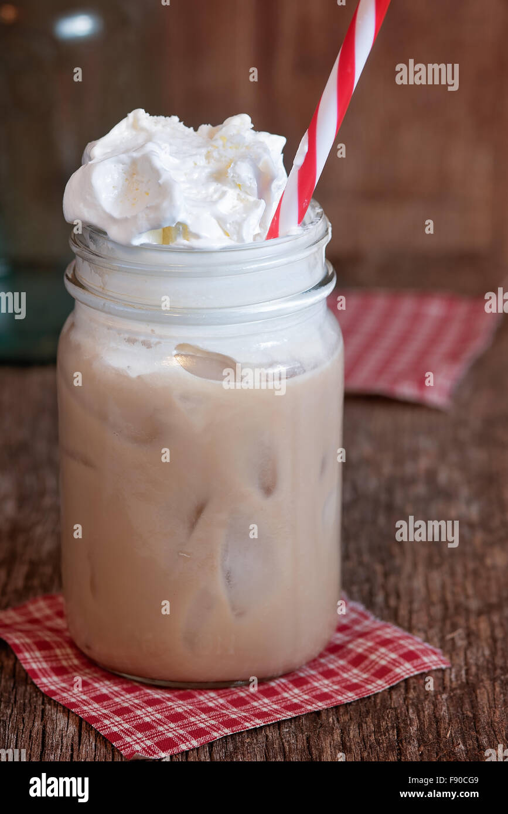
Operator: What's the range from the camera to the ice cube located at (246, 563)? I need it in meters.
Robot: 0.445 m.
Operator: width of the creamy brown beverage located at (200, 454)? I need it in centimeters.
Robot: 7.7 cm.
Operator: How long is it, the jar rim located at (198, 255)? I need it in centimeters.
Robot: 6.7 cm.
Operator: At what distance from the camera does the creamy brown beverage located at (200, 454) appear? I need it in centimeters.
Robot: 43.2 cm.
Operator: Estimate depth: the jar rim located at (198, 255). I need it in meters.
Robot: 0.415 m.
